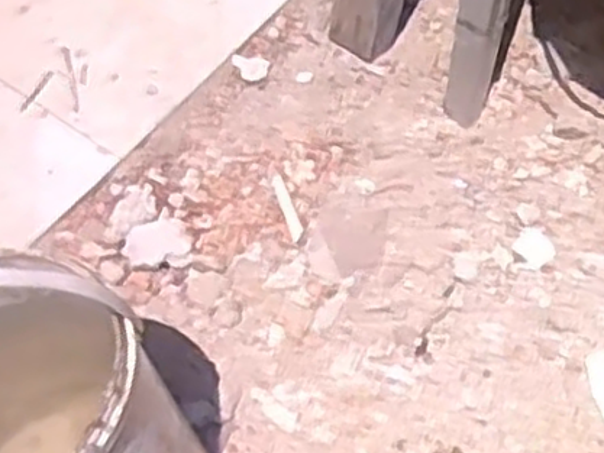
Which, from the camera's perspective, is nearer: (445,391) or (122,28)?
(445,391)

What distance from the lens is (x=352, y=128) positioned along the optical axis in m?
0.836

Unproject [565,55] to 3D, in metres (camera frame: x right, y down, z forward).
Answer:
(0.228, -0.148, 0.830)

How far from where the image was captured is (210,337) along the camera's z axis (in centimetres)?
74.2

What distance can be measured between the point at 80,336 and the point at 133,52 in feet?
1.026

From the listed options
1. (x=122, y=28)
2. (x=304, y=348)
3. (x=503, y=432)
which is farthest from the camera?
(x=122, y=28)

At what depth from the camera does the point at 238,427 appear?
70.0 centimetres

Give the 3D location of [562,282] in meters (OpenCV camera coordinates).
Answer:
(0.193, 0.042, 0.713)

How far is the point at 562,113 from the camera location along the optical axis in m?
0.820

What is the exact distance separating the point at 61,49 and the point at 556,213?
0.469m

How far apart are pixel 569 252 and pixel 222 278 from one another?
26.8 centimetres

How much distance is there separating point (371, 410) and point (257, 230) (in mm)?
183

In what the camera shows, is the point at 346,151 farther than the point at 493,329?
Yes

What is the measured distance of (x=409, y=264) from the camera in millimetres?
745

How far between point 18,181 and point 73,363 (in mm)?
216

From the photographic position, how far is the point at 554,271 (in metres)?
0.720

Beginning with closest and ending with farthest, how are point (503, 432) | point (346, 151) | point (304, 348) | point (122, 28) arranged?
point (503, 432) < point (304, 348) < point (346, 151) < point (122, 28)

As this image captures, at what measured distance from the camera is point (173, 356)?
73.8cm

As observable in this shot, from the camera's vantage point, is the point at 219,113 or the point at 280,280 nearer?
the point at 280,280

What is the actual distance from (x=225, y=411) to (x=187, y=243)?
0.148 metres

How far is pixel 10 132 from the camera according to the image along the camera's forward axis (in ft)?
2.801

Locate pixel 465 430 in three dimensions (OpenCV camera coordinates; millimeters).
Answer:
(112, 139, 662)

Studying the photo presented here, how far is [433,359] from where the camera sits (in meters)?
0.697
